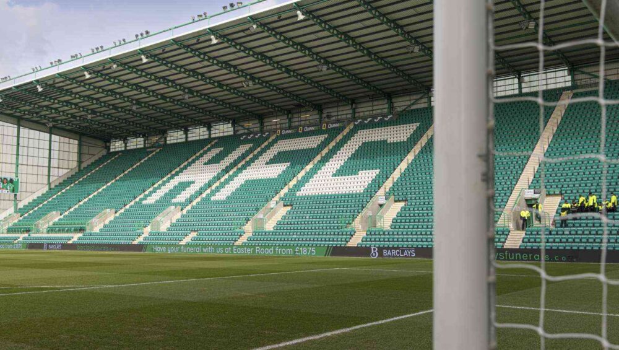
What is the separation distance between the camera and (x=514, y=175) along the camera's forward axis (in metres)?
27.5

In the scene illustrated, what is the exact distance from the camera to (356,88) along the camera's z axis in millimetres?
37594

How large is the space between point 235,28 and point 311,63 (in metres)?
6.08

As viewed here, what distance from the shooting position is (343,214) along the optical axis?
102ft

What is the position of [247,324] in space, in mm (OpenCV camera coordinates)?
(-772, 1878, 6918)

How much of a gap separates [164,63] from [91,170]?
76.9ft

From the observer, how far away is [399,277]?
14.2m

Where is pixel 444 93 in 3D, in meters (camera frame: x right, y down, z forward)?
(0.53, -0.32, 2.17)

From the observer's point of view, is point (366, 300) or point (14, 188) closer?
point (366, 300)

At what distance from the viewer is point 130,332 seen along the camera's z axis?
21.0ft

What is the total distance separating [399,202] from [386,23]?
9616mm

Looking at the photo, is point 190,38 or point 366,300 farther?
point 190,38

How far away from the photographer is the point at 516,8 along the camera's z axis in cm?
2472

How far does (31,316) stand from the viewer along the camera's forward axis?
7.54m

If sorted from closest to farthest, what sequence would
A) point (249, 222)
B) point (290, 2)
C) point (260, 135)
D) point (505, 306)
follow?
1. point (505, 306)
2. point (290, 2)
3. point (249, 222)
4. point (260, 135)

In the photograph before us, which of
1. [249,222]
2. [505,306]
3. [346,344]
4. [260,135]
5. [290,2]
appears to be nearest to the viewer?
[346,344]

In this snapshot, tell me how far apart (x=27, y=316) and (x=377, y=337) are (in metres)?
4.77

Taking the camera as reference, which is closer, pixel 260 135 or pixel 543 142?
pixel 543 142

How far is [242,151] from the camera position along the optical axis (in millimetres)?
43781

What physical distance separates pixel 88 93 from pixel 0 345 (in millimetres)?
37791

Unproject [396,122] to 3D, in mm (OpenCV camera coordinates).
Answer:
(5895, -3524, 37406)

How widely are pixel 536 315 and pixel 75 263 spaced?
1681 cm

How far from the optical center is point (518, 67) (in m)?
32.3
